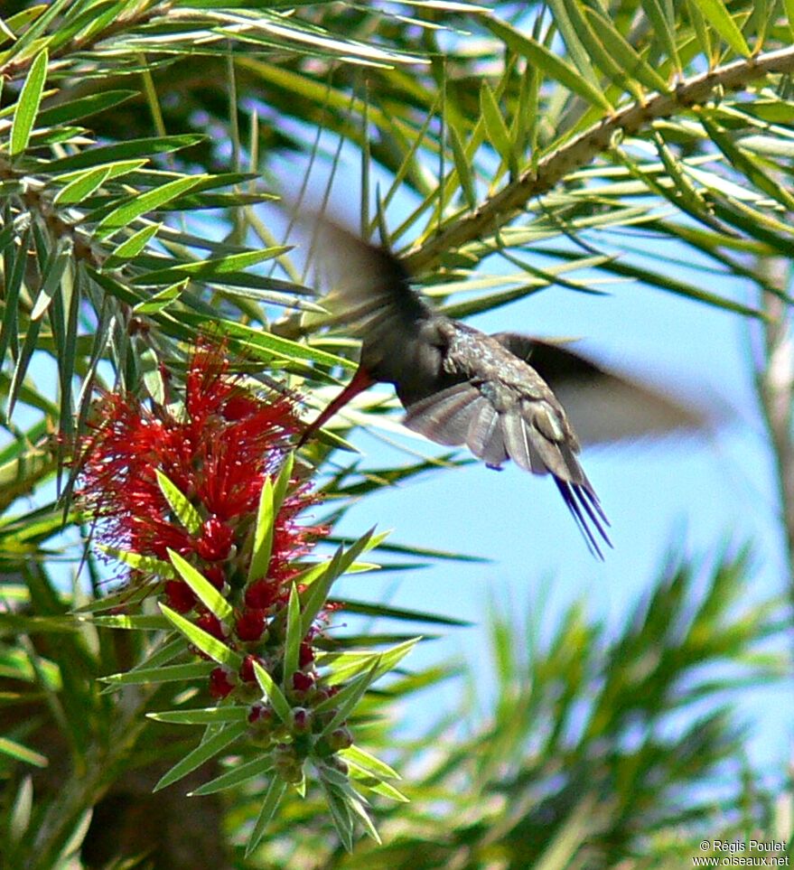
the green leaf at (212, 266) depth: 44.2 centimetres
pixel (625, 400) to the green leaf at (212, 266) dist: 20.2 centimetres
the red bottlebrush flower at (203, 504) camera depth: 43.3 centimetres
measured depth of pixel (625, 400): 61.4 centimetres
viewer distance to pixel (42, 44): 43.7 centimetres
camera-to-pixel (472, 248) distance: 51.3 centimetres
